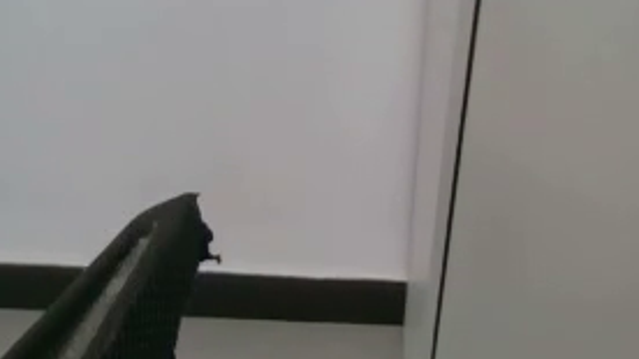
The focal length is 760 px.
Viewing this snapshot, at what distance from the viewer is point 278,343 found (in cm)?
60.0

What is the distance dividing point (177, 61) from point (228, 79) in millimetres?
33

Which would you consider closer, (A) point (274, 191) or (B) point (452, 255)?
(B) point (452, 255)

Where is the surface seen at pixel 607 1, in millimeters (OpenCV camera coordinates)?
(105, -66, 270)

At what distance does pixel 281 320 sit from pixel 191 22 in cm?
25.1

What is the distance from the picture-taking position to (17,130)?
0.542 metres

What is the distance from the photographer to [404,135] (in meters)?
0.521

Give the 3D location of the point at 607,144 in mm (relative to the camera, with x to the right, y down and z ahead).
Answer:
(121, -15, 305)

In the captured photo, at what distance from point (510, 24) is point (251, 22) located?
0.781ft

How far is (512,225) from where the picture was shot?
13.08 inches

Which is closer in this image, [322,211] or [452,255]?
[452,255]

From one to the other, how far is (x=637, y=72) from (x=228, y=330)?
414 millimetres

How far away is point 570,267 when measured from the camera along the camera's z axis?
13.65 inches

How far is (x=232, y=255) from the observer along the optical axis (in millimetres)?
592

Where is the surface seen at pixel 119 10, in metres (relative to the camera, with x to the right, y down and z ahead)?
(-0.119, -0.101, 0.489)

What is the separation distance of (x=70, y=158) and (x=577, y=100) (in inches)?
14.81

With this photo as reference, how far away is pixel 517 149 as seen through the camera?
1.012 feet

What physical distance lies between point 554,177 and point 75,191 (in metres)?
0.371

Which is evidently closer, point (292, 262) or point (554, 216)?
point (554, 216)

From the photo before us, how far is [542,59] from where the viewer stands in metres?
0.284

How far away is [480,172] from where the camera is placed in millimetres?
315
